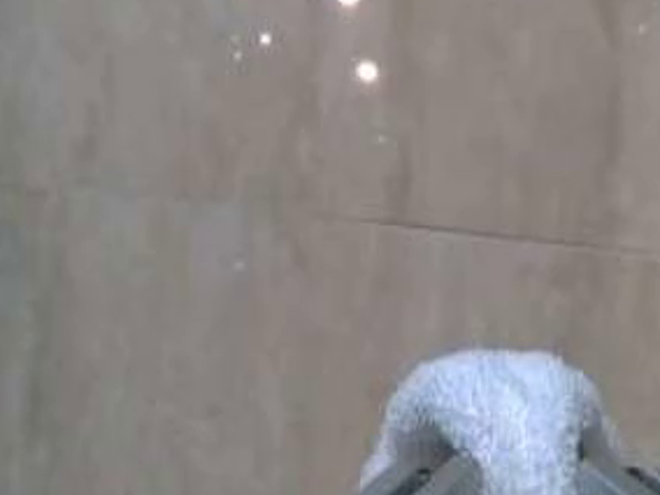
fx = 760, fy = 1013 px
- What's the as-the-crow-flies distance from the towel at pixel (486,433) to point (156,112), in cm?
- 36.5 cm
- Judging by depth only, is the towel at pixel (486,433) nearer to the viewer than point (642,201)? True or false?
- true
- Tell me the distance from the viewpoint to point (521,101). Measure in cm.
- 46.5 cm
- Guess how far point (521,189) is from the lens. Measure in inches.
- 18.2 in
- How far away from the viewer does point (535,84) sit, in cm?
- 46.5 cm
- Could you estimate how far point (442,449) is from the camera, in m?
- 0.181 m
